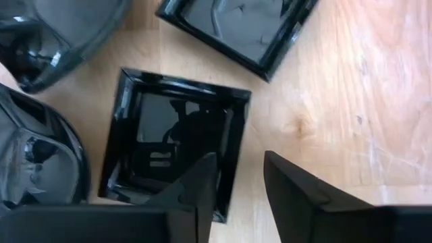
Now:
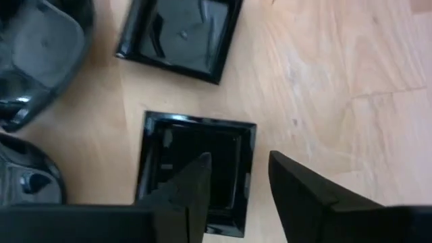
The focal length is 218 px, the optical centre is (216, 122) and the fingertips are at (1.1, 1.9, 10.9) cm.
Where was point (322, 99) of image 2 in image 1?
[395, 97]
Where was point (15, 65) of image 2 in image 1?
[38, 14]
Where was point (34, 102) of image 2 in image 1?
[60, 61]
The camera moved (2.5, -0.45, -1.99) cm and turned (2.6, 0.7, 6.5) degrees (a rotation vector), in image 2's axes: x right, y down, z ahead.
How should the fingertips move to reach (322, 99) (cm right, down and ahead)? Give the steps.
Same point in image 1: (395, 97)
Lens distortion: small
With the camera's turn undone = (395, 97) rotated by (-2.6, -0.7, -6.5) degrees = (386, 88)
Parallax in x = 386 - 322 = 64 px
Pixels from centre = 386 - 216 = 170 px
Depth = (focal length * move right - pixels from centre * move ahead) / parallax = (218 * 2.5 - 170 * (-1.99)) / 64 = (545 - (-338.3)) / 64 = 883.3 / 64 = 13.8 cm
Right of the camera = (x - centre x) * depth / focal length = (322 - 216) * 13.8 / 218 = 6.7 cm
Down from the camera = (y - centre y) * depth / focal length = (99 - 122) * 13.8 / 218 = -1.5 cm
From the fingertips = (right, down, depth) - fingertips = (6.7, -1.5, 13.8) - (1.1, 1.9, 10.9) = (5.6, -3.4, 2.9) cm
If I closed now, would that point be between the fingertips? no
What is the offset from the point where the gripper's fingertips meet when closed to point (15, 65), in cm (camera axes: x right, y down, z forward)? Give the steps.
Same point in image 1: (38, 14)
Lens distortion: small
With the camera's turn undone = (38, 14) rotated by (-2.6, -0.7, -6.5) degrees = (27, 46)
Parallax in y = 46 - 65 = -19 px
Pixels from centre = 46 - 122 = -76 px
Depth = (focal length * move down - pixels from centre * move ahead) / parallax = (218 * (-0.45) - (-76) * (-1.99)) / (-19) = (-98.1 - 151.24) / (-19) = -249.34 / (-19) = 13.1 cm
Right of the camera: about -12.3 cm
Down from the camera: about -3.5 cm
From the fingertips = (right, down, depth) - fingertips = (-12.3, -3.5, 13.1) - (1.1, 1.9, 10.9) = (-13.4, -5.4, 2.2) cm
If I closed now, would that point be between the fingertips? no
